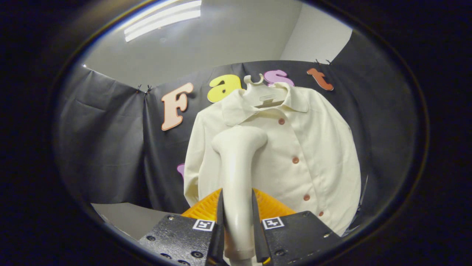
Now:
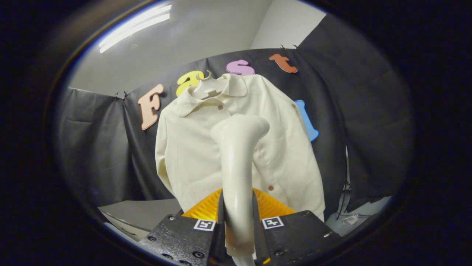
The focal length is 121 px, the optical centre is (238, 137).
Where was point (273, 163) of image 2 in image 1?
[329, 190]
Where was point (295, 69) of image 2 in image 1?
[332, 87]
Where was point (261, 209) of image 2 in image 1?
on the gripper
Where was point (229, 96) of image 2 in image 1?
[290, 109]
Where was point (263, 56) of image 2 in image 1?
[298, 69]
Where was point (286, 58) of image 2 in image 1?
[322, 74]
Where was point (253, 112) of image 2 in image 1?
[316, 133]
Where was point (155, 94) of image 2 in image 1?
[183, 94]
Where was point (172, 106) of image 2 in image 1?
[214, 110]
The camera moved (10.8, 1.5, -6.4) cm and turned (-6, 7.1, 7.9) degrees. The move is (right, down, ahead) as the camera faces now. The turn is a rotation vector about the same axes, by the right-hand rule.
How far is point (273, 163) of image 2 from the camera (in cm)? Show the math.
Same point in image 1: (329, 190)
Lens distortion: too large to triangulate
Depth: about 28.8 cm
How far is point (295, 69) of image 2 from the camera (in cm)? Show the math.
Same point in image 1: (332, 87)
Lens distortion: too large to triangulate
Depth: about 75.8 cm
